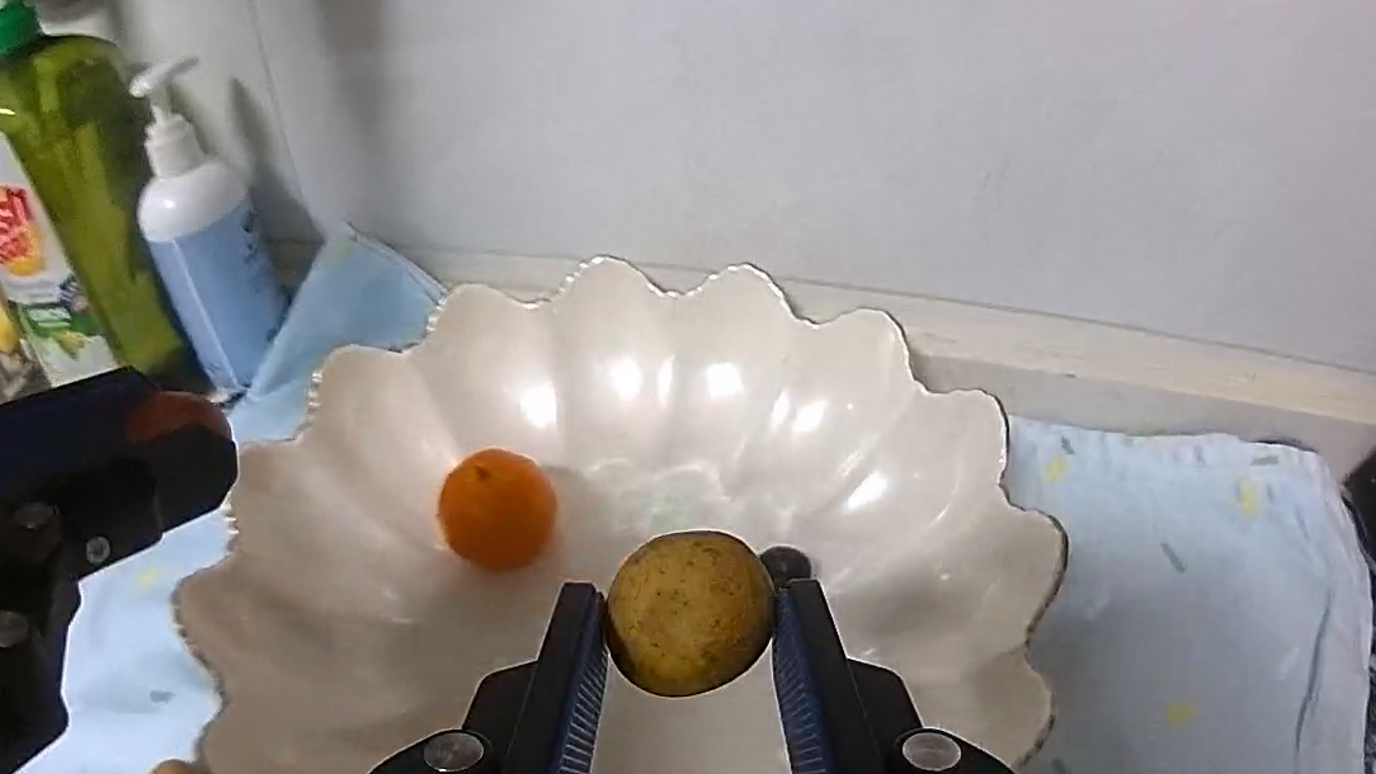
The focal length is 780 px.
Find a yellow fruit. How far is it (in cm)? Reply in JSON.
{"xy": [688, 604], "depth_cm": 11.2}
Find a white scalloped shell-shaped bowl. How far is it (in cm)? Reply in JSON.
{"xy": [343, 632], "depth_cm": 26.0}
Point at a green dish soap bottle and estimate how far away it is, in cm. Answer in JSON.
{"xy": [46, 135], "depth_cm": 26.1}
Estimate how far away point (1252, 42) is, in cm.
22.0
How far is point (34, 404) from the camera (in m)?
0.118
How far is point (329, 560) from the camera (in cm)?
27.4
